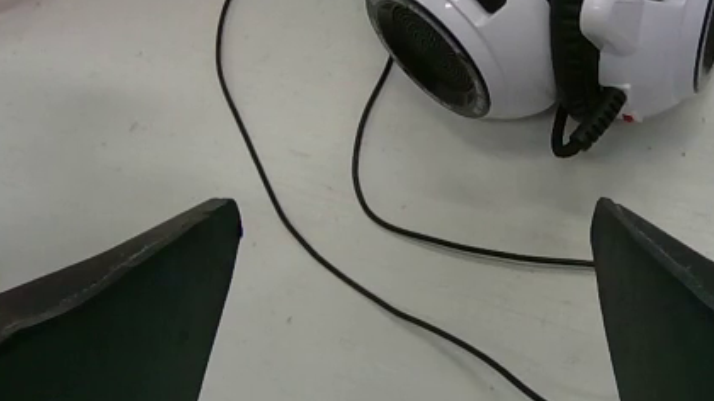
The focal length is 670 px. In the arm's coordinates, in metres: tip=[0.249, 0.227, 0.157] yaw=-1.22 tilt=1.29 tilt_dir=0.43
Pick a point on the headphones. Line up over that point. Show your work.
Headphones: pixel (510, 16)
Where the gripper would land: (519, 311)
Gap right in the image ≈ 0.015 m
Gap up in the image ≈ 0.086 m
Image right, in the arm's axes = (cos(yaw), sin(yaw)) = (cos(-1.22), sin(-1.22)) = (0.344, -0.939)
Image up, in the arm's axes = (-sin(yaw), cos(yaw)) = (0.939, 0.344)
Move = gap right * image right + gap up * image up = 0.015 * (0.344, -0.939) + 0.086 * (0.939, 0.344) = (0.086, 0.015) m
Target = tip + move = (0.249, 0.227) + (0.086, 0.015) = (0.335, 0.242) m
Distance to move = sqrt(0.086^2 + 0.015^2) = 0.087 m
Already lined up (within 0.02 m)? 0.087 >= 0.02, so no
